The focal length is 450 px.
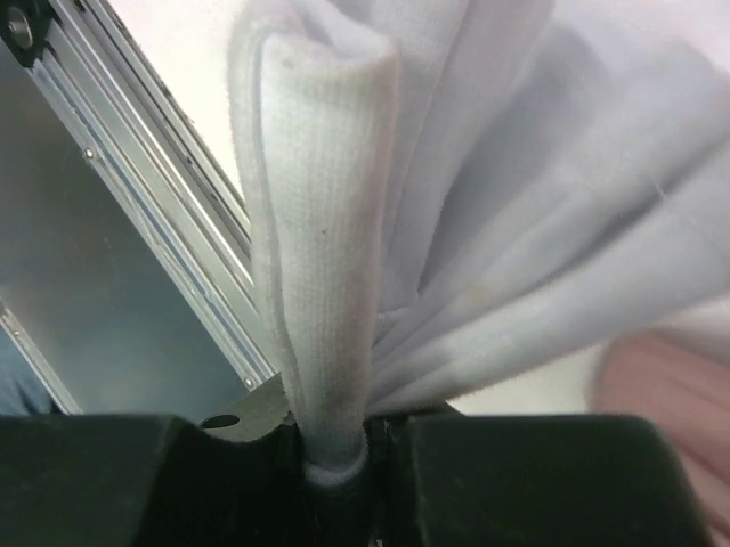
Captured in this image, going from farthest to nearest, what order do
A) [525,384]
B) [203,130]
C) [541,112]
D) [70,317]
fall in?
[70,317]
[203,130]
[525,384]
[541,112]

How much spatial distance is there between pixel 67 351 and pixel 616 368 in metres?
0.66

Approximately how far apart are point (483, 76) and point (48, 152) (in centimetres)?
42.5

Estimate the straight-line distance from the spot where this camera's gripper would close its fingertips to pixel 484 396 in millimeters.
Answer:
150

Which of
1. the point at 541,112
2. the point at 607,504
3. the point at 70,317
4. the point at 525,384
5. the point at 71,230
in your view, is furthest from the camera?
the point at 70,317

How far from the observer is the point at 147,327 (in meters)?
0.46

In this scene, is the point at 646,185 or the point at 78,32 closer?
the point at 646,185

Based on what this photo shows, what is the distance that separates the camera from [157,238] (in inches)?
15.21

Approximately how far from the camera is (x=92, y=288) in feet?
1.62

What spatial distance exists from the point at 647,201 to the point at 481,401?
14.6 cm

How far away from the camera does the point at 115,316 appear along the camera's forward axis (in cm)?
49.0

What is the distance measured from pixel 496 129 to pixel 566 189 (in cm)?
4.3

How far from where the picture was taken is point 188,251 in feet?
1.23

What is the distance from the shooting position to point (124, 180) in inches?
15.01

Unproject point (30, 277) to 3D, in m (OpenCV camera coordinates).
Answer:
(-0.435, 0.001, 0.575)

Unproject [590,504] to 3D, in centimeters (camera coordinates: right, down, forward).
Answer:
(1.5, 1.5, 3.0)

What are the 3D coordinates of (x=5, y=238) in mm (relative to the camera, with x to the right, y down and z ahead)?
(-461, -49, 567)

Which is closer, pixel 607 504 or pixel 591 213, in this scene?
pixel 607 504

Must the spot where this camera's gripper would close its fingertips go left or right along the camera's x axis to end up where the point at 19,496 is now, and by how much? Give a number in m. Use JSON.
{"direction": "left", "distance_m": 0.019}

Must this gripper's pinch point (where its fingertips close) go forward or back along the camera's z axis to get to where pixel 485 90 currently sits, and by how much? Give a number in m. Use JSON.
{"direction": "forward", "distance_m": 0.055}

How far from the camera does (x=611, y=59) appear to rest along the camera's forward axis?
174 mm

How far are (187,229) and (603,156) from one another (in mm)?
301

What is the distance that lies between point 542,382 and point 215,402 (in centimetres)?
32.7

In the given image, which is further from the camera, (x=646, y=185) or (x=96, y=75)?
(x=96, y=75)

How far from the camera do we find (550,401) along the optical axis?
0.25 metres

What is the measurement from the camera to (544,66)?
190 millimetres

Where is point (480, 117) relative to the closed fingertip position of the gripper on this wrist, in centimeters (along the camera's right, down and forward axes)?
(5.9, -9.4, 6.3)
